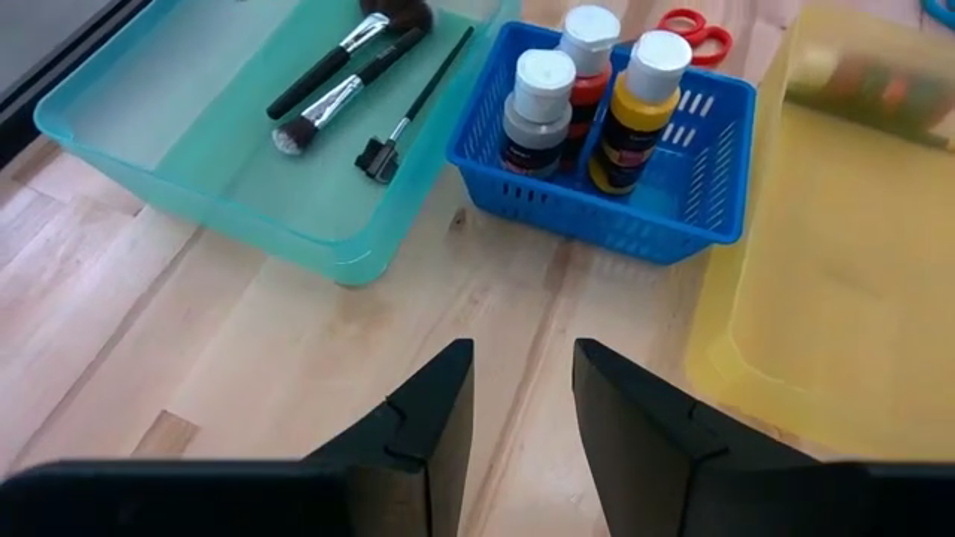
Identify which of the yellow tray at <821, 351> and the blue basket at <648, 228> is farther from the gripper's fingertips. yellow tray
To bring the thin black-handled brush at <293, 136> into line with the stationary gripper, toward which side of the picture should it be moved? right
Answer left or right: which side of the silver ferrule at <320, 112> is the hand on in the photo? right
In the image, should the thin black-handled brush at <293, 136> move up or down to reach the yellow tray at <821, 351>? down
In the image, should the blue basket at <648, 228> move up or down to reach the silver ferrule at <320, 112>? up
